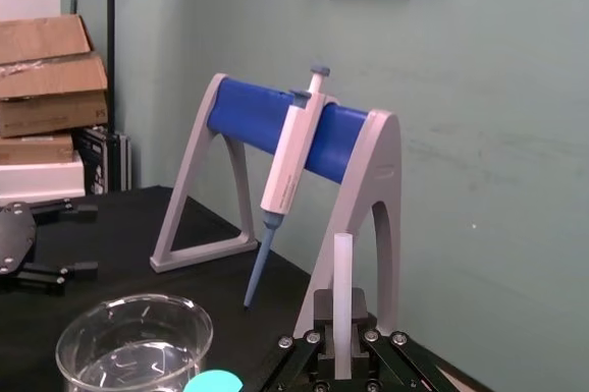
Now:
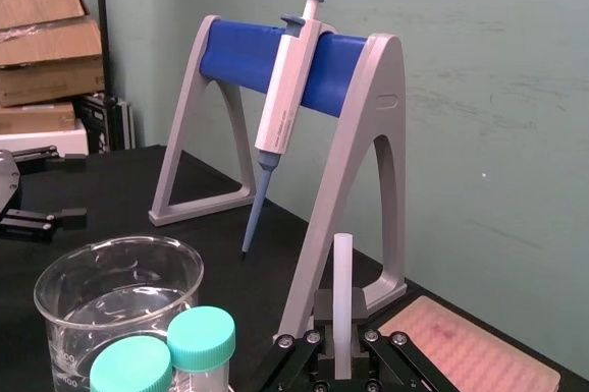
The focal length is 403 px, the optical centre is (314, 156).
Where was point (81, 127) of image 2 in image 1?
[78, 160]
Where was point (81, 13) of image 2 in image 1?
[86, 50]
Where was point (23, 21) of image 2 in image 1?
[30, 56]
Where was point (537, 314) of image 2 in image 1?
[527, 366]
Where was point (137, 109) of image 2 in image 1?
[135, 142]
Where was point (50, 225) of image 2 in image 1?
[63, 279]
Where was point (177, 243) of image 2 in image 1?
[190, 304]
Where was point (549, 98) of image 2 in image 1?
[535, 157]
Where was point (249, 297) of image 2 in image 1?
[248, 349]
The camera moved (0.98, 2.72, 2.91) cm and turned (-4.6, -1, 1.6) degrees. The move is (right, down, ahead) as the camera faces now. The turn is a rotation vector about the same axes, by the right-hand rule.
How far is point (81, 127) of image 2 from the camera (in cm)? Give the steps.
Same point in image 1: (78, 160)
Lens distortion: small
Without the rotation = (78, 160) rotated by (4.6, 1, -1.6) degrees = (87, 134)
Parallax in y = 134 - 127 = 7 px, too small to triangulate
Depth ≈ 164.1 cm
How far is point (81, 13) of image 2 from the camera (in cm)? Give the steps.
Same point in image 1: (86, 50)
Lens distortion: small
Without the rotation = (86, 50) rotated by (4.6, 1, -1.6) degrees = (87, 22)
Parallax in y = 22 - 13 = 9 px, too small to triangulate
Depth ≈ 159.8 cm
